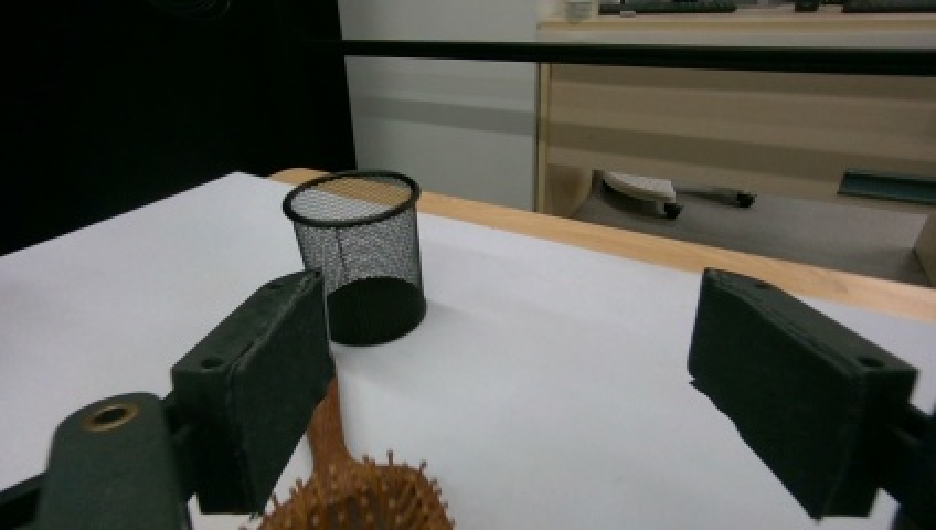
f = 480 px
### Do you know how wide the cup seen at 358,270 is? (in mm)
75 mm

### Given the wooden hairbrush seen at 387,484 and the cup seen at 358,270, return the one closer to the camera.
The wooden hairbrush

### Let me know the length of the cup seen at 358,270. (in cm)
12.6 cm

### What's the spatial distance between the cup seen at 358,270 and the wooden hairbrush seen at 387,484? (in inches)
5.4 in

